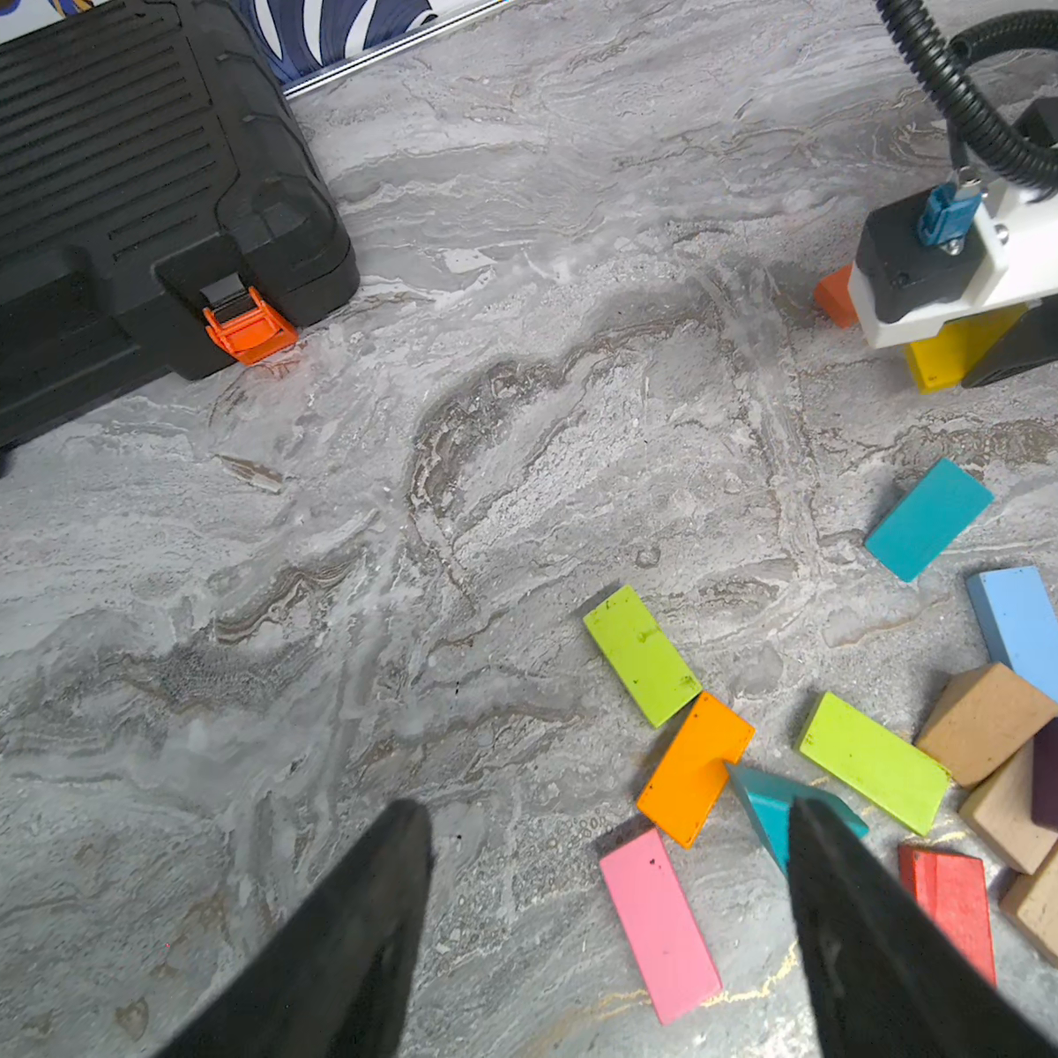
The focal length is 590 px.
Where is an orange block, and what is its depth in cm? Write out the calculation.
Location: (683, 791)
Endpoints: (666, 753), (725, 786)
Span in pixels = √((725 − 666)² + (786 − 753)²) = 68 px
Physical span ≈ 3.0 cm
Depth = focal length × physical span / span in pixels = 590 × 3.0 / 68 = 26.0 cm
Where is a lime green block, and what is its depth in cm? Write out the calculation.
Location: (847, 743)
Endpoints: (857, 791), (896, 735)
Span in pixels = √((896 − 857)² + (791 − 735)²) = 68 px
Physical span ≈ 2.9 cm
Depth = focal length × physical span / span in pixels = 590 × 2.9 / 68 = 25.2 cm
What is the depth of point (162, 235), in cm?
32.6
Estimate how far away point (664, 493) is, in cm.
33.5
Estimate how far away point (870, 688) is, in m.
0.291
